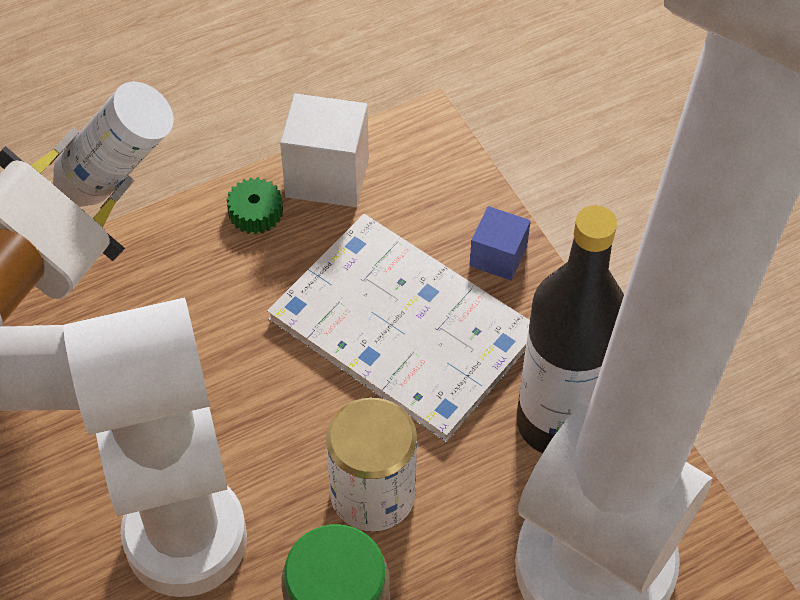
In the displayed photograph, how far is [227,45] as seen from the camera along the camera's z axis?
256.7 cm

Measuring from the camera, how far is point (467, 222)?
1.458m

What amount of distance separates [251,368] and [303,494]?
5.41 inches

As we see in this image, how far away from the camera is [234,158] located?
95.72 inches

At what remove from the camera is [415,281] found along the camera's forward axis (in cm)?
140.3

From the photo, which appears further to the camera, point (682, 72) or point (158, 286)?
point (682, 72)

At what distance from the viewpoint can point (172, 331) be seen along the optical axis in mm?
1010

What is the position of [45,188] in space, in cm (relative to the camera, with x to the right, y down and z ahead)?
(-28.7, -9.0, 120.6)

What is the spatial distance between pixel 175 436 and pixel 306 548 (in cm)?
13.6

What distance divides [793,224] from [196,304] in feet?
4.146

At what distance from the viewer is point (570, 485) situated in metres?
1.103

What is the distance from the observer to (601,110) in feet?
8.168

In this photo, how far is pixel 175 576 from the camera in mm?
1219

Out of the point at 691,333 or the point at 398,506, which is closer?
the point at 691,333

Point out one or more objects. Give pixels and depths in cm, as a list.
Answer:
- book (403,325): 137.6 cm
- bottle (113,143): 121.8 cm

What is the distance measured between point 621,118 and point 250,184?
1162 mm

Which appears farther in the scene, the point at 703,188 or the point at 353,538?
the point at 353,538

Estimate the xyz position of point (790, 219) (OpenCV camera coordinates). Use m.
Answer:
(0.621, -0.128, 2.367)
